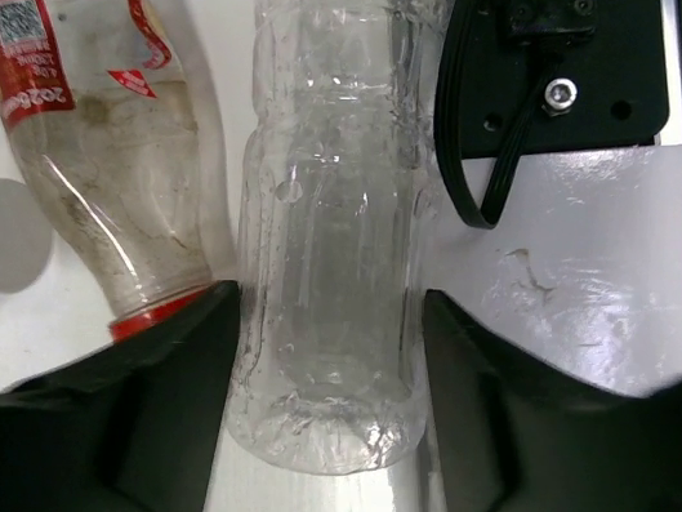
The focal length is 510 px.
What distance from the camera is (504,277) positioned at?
171mm

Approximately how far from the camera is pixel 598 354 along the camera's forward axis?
16.6 centimetres

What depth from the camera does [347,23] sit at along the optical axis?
0.483 ft

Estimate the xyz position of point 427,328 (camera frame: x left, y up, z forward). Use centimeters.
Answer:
(-2.3, -1.9, 13.6)

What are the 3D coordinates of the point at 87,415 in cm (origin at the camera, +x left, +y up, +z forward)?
(3.3, -2.1, 6.7)

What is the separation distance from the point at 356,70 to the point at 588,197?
88mm

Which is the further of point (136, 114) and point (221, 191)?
point (221, 191)

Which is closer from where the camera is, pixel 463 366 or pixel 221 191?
pixel 463 366

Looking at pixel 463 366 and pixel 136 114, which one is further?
pixel 136 114

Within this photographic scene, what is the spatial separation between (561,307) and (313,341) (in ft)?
0.277

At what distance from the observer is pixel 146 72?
0.172 metres

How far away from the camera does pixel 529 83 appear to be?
16.5cm

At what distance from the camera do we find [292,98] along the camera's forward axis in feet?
0.498

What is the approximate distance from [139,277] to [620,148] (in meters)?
0.163

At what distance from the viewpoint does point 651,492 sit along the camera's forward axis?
40mm

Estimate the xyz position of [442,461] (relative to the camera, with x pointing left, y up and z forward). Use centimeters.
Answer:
(-2.3, -4.6, 11.4)

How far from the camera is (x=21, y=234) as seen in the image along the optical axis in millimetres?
170

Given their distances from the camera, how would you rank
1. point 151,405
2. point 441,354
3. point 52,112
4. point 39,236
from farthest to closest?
point 39,236
point 52,112
point 441,354
point 151,405

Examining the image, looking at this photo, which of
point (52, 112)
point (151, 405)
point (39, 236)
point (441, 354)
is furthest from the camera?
point (39, 236)

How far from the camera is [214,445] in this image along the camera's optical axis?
127 mm

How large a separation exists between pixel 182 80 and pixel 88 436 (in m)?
0.145

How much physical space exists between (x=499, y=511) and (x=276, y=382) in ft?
0.289

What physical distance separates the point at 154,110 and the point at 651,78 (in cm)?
16.5
